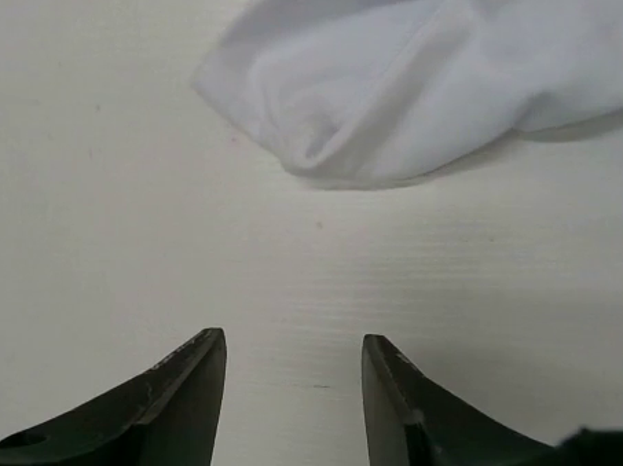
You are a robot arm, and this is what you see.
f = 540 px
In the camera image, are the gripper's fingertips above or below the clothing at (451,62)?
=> below
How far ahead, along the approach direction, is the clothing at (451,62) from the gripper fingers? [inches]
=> 5.4 inches
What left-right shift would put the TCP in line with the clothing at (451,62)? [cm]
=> 6.4 centimetres to the right
